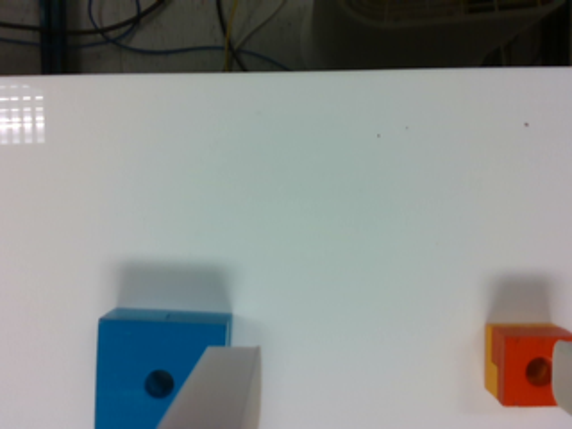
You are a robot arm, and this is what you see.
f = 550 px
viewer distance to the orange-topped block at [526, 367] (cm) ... 30.4
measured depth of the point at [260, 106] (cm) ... 32.6
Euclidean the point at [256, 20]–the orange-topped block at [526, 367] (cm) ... 113.9
